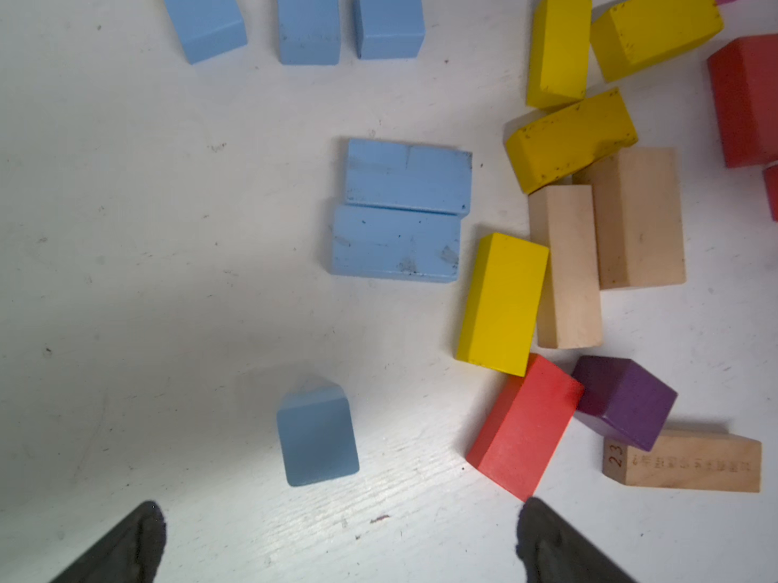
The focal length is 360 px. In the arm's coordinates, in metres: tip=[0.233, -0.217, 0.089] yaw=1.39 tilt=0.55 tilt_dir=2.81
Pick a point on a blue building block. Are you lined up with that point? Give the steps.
Blue building block: at (314, 419)
Going straight down, the gripper lands at: (331, 457)
Error right in the picture ≈ -0.007 m
Error up in the picture ≈ 0.015 m
Picture right, in the arm's axes = (cos(yaw), sin(yaw)) = (cos(1.39), sin(1.39)) = (0.180, 0.984)
Picture up, in the arm's axes = (-sin(yaw), cos(yaw)) = (-0.984, 0.180)
Move = error right × picture right + error up × picture up = -0.007 × (0.180, 0.984) + 0.015 × (-0.984, 0.180) = (-0.016, -0.004) m
Goal = tip + move = (0.233, -0.217) + (-0.016, -0.004) = (0.217, -0.221) m
Distance to move = √((-0.016)² + (-0.004)²) = 0.016 m
Lined up (within 0.02 m)? 0.016 < 0.02, so yes
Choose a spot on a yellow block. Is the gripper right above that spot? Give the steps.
Yellow block: at (496, 337)
Going straight down, the gripper lands at: (331, 457)
Error right in the picture ≈ 0.079 m
Error up in the picture ≈ 0.045 m
Picture right, in the arm's axes = (cos(yaw), sin(yaw)) = (cos(1.39), sin(1.39)) = (0.180, 0.984)
Picture up, in the arm's axes = (-sin(yaw), cos(yaw)) = (-0.984, 0.180)
Move = error right × picture right + error up × picture up = 0.079 × (0.180, 0.984) + 0.045 × (-0.984, 0.180) = (-0.030, 0.086) m
Goal = tip + move = (0.233, -0.217) + (-0.030, 0.086) = (0.203, -0.131) m
Distance to move = √((-0.030)² + 0.086²) = 0.091 m
Lined up (within 0.02 m)? 0.091 ≥ 0.02, so no
